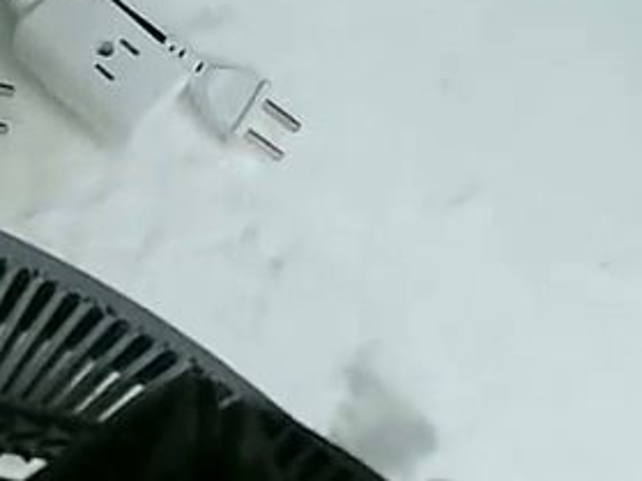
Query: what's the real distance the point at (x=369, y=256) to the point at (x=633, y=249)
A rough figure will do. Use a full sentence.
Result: As the crow flies, the point at (x=369, y=256) to the point at (x=633, y=249) is 94 mm.
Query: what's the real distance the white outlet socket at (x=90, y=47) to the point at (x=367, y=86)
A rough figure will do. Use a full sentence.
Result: As the crow flies, the white outlet socket at (x=90, y=47) to the point at (x=367, y=86) is 83 mm.
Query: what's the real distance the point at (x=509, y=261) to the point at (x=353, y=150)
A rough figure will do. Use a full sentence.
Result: As the crow flies, the point at (x=509, y=261) to the point at (x=353, y=150) is 61 mm.
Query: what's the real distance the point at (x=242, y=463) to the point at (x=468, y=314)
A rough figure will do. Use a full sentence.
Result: As the crow flies, the point at (x=242, y=463) to the point at (x=468, y=314) is 211 mm.
